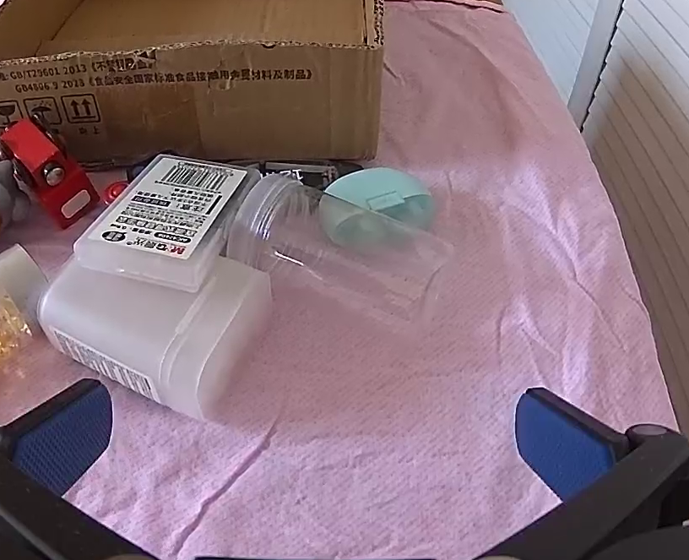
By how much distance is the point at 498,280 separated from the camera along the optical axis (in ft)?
1.016

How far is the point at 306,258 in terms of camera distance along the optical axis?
1.030 ft

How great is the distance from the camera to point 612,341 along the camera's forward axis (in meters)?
0.281

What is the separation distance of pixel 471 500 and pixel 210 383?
11.3cm

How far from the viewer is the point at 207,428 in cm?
25.2

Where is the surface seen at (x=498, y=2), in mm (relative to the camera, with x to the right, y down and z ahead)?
(142, -249, 519)

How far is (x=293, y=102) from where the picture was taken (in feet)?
1.044

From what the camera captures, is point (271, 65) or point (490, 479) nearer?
point (490, 479)

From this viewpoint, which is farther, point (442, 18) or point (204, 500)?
point (442, 18)

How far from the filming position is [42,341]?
27.4 centimetres

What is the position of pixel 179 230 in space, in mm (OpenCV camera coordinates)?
(-68, -20, 253)

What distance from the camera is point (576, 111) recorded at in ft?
2.539

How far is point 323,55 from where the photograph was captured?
297 mm

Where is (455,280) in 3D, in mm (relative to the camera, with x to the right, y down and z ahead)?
(55, 1, 309)

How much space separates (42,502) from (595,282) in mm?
289

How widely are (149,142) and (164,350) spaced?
0.154 meters

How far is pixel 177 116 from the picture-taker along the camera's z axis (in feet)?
1.058

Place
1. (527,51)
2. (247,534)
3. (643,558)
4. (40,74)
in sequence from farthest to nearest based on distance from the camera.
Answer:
(527,51)
(40,74)
(247,534)
(643,558)

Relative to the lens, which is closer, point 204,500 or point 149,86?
point 204,500

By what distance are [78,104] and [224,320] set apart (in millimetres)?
167

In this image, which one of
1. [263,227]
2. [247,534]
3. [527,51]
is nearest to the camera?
[247,534]

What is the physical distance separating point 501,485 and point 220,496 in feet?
0.368

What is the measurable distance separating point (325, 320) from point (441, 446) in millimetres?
80
